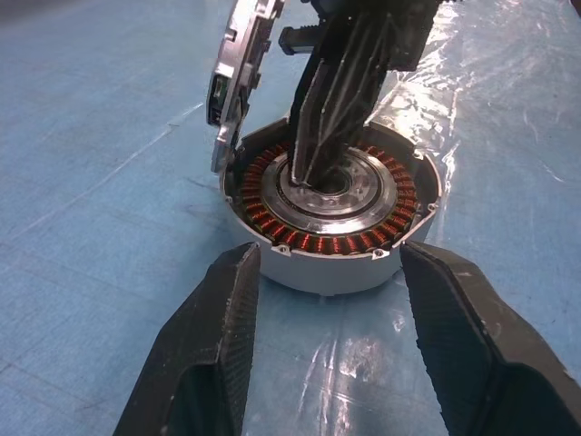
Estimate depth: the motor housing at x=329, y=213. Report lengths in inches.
5.5 in

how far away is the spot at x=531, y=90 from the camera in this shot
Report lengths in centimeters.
27.3 cm

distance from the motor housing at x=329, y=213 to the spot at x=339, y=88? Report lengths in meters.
0.048 m

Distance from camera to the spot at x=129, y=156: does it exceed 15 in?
no

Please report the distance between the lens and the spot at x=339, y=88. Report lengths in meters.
0.133 m

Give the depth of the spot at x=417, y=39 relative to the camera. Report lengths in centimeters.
15.3 cm

